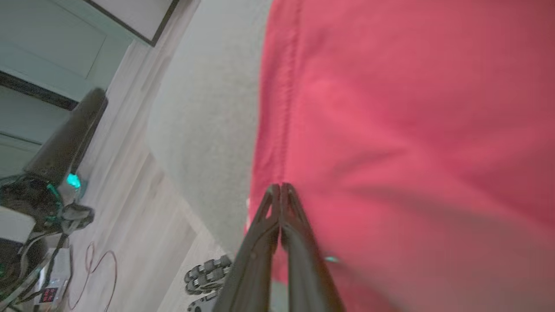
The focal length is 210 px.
Q: Which object lies further away from the lens, the point at (x=95, y=66) or the point at (x=52, y=145)? Tell me briefly.
A: The farther one is the point at (x=95, y=66).
Q: Estimate how far from the lens the point at (x=252, y=60) is. Tell me briefly.
A: The camera is 20.4 centimeters from the point at (x=252, y=60).
Q: Can you tell how far the point at (x=217, y=88) is from the camera? Tell me briefly.
A: 23.7 centimeters or so.
Q: Work out how far the point at (x=87, y=49) is from the camera's viewpoint. Tell me briefly.
A: I'd say 207.9 centimeters.
Q: I want to know how far the point at (x=52, y=145) is from the point at (x=76, y=34). Tell me briefly.
A: Just about 288.6 centimeters.
Q: What's the distance to the point at (x=76, y=34) from the camera position? Tell me briefly.
A: Close to 196.6 centimeters.
Q: For this image, determine the depth of the point at (x=178, y=79). Tell me briefly.
A: It's 32.4 centimeters away.
Q: What's the distance between the point at (x=95, y=66) and the point at (x=178, y=79)? Tell me briefly.
A: I'd say 277.1 centimeters.
